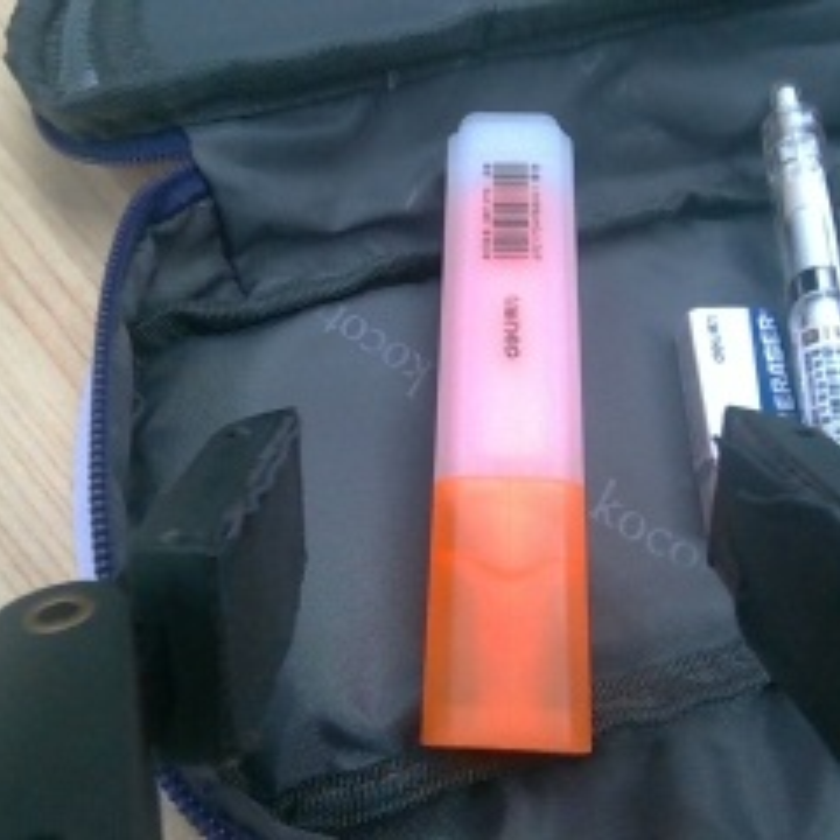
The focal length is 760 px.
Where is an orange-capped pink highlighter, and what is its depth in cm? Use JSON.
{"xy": [509, 565], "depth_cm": 9.7}
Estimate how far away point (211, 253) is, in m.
0.157
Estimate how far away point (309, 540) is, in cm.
13.0
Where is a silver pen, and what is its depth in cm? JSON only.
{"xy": [824, 306], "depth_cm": 13.5}
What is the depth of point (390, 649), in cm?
12.2
